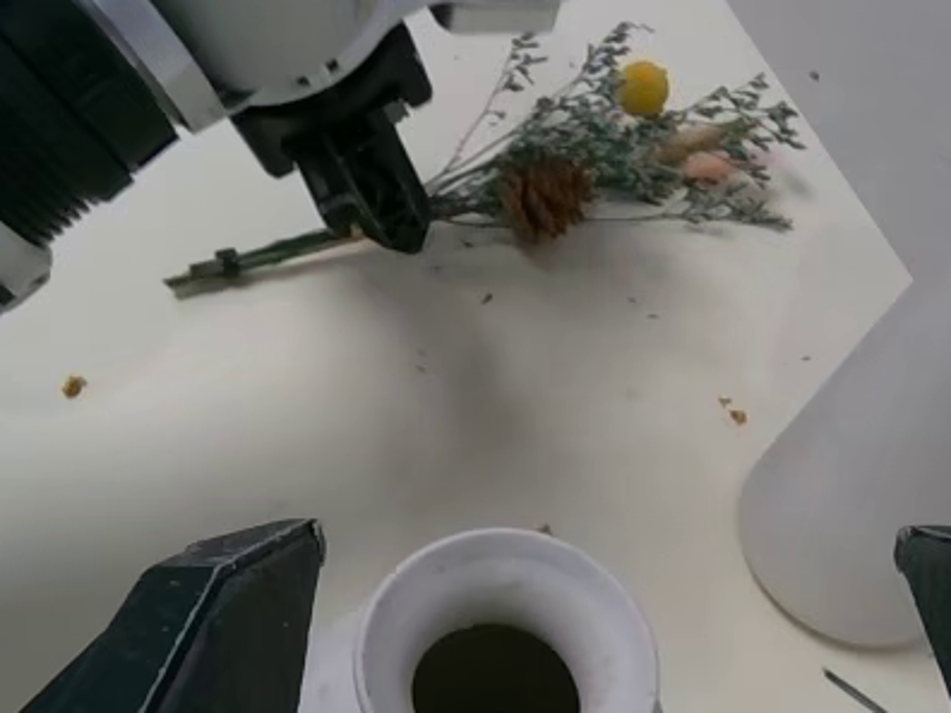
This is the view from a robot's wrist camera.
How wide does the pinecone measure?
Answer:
Roughly 3.8 centimeters.
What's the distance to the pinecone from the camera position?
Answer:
Roughly 37.6 centimeters.
